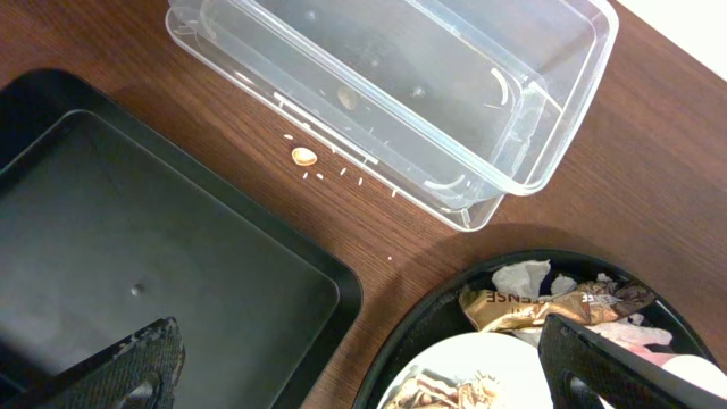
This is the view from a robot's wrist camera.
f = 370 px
1. can u tell if the shallow black tray seen at <435, 322> is left or right of gripper
a) left
b) right
b)
2. To grab the gold wrapper seen at <599, 302>, do I steer left or right?
a) right
b) left
a)
3. Along the approach vector, what's the offset from the TCP to the gold wrapper seen at <599, 302>?
a) 7.7 centimetres
b) 3.9 centimetres
c) 15.2 centimetres
c)
4. What's the remaining forward stroke to the shallow black tray seen at <435, 322>?
a) 15.6 centimetres
b) 25.0 centimetres
a)
